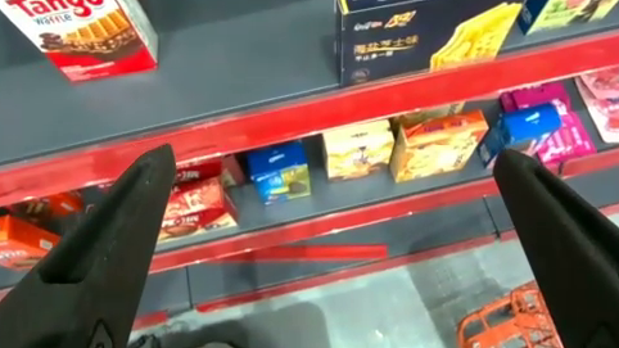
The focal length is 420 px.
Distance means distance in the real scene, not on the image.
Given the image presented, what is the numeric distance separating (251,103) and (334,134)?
28.6 centimetres

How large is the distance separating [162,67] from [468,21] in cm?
29.4

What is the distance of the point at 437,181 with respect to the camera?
2.628ft

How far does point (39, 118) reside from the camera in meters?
0.412

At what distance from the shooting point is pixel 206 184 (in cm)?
67.3

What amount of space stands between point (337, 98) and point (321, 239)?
2.482 feet

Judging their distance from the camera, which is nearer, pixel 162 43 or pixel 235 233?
pixel 162 43

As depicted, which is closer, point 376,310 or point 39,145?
point 39,145

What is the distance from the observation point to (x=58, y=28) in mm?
357

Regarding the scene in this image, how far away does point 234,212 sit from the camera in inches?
28.95

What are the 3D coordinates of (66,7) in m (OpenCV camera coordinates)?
(-0.198, -0.136, 0.338)

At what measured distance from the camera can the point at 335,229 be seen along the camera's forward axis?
81.5 centimetres

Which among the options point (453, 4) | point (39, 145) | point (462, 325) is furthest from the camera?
point (462, 325)

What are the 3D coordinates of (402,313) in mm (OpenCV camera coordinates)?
(254, 385, 1166)

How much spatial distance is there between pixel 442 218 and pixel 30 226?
0.932 meters

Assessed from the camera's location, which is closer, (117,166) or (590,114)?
(117,166)

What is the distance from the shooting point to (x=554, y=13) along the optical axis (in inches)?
15.67

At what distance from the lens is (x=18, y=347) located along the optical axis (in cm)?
6.5

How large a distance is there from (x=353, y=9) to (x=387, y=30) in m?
0.038

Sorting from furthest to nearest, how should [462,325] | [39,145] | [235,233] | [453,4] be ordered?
[462,325], [235,233], [39,145], [453,4]

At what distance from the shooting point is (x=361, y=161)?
72.5 centimetres

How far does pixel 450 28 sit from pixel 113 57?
30.9 cm

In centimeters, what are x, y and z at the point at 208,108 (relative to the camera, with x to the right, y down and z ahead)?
(-9.8, -6.3, 40.7)
